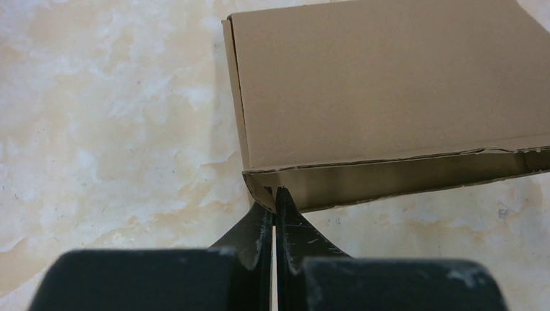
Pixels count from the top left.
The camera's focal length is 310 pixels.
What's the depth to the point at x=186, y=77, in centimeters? 22.9
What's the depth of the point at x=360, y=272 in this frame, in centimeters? 3.2
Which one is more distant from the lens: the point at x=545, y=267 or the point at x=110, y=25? point at x=110, y=25
